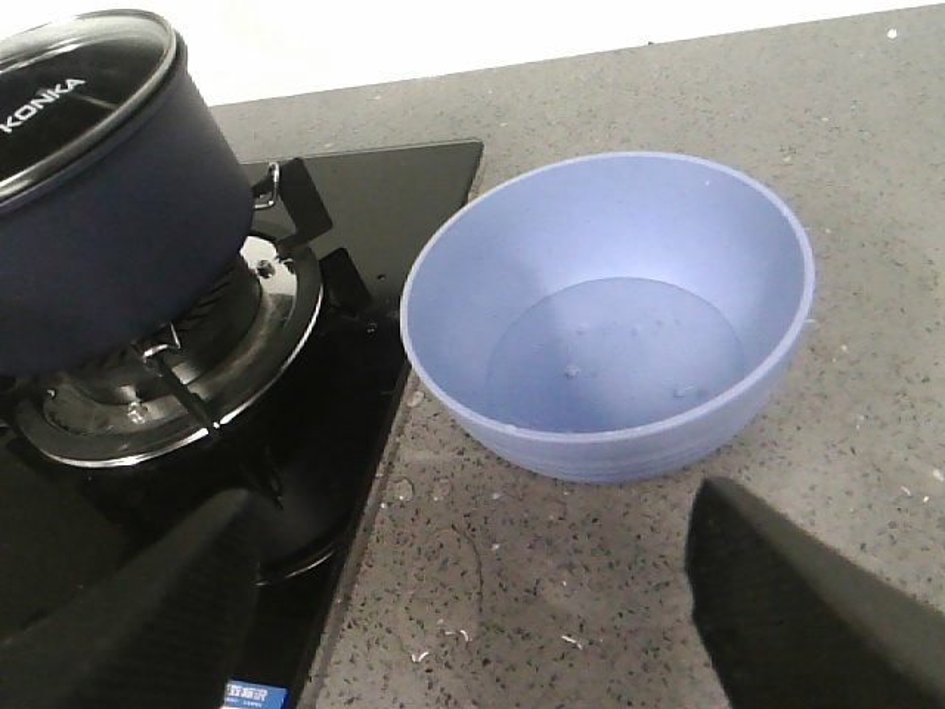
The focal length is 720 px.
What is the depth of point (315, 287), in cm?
39.9
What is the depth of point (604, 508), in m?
0.280
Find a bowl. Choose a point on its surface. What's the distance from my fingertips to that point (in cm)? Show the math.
Where the fingertips would meet: at (482, 535), depth ≈ 11.7 cm
Bowl: at (601, 316), depth ≈ 32.8 cm
Forward = object depth − fingertip depth = 32.8 − 11.7 = 21.1 cm
Right of the fingertips ≈ 5.5 cm
Down from the fingertips ≈ -4.2 cm
Straight-line distance = √(forward² + right² + down²) = √(21.1² + 5.5² + (-4.2)²) = 22.2 cm
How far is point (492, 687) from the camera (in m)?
0.247
